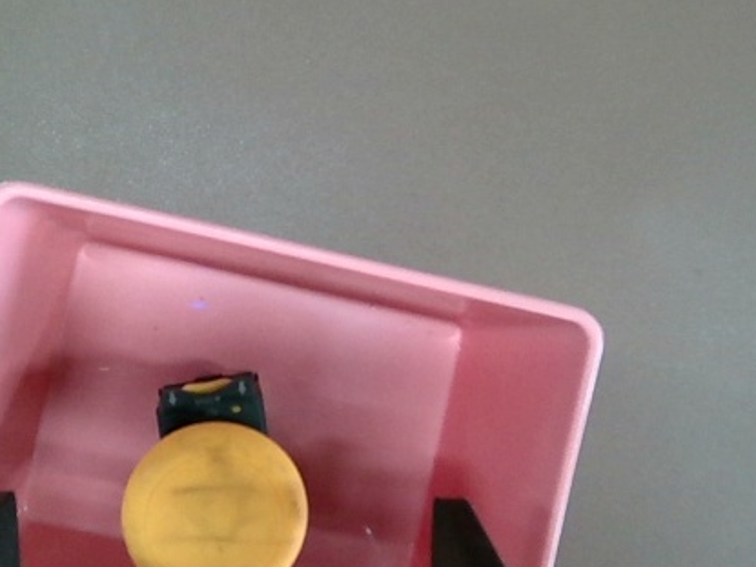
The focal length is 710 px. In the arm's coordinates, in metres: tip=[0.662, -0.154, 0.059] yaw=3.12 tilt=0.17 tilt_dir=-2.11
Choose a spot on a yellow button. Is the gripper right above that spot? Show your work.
Yellow button: pixel (214, 518)
Spot straight below the gripper: (231, 514)
Gap right in the image ~ -0.004 m
Gap up in the image ~ 0.005 m
Image right, in the arm's axes = (cos(yaw), sin(yaw)) = (cos(3.12), sin(3.12)) = (-1.000, 0.022)
Image up, in the arm's axes = (-sin(yaw), cos(yaw)) = (-0.022, -1.000)
Move = gap right * image right + gap up * image up = -0.004 * (-1.000, 0.022) + 0.005 * (-0.022, -1.000) = (0.004, -0.005) m
Target = tip + move = (0.662, -0.154) + (0.004, -0.005) = (0.666, -0.159) m
Length of the move = sqrt(0.004**2 + (-0.005)**2) = 0.006 m
Lined up (within 0.02 m)? 0.006 < 0.02, so yes
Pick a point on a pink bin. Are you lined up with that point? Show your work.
Pink bin: pixel (416, 387)
Spot straight below the gripper: (231, 514)
Gap right in the image ~ 0.062 m
Gap up in the image ~ 0.018 m
Image right, in the arm's axes = (cos(yaw), sin(yaw)) = (cos(3.12), sin(3.12)) = (-1.000, 0.022)
Image up, in the arm's axes = (-sin(yaw), cos(yaw)) = (-0.022, -1.000)
Move = gap right * image right + gap up * image up = 0.062 * (-1.000, 0.022) + 0.018 * (-0.022, -1.000) = (-0.062, -0.017) m
Target = tip + move = (0.662, -0.154) + (-0.062, -0.017) = (0.600, -0.171) m
Length of the move = sqrt((-0.062)**2 + (-0.017)**2) = 0.064 m
Lined up (within 0.02 m)? 0.064 >= 0.02, so no
